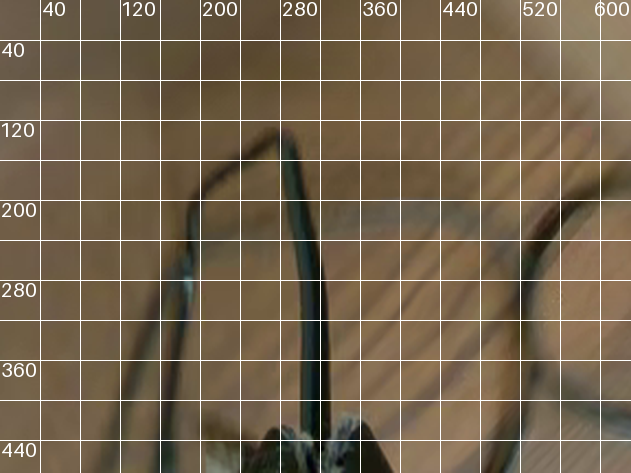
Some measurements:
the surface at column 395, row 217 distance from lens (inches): 11.1
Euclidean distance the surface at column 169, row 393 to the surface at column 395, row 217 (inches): 4.3
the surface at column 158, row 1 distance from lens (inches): 11.5
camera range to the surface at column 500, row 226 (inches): 11.3
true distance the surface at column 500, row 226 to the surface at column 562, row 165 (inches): 1.5
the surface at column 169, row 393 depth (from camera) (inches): 10.3
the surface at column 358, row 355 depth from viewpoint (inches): 10.7
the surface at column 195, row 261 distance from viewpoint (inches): 10.7
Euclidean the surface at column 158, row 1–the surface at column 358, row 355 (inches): 6.5
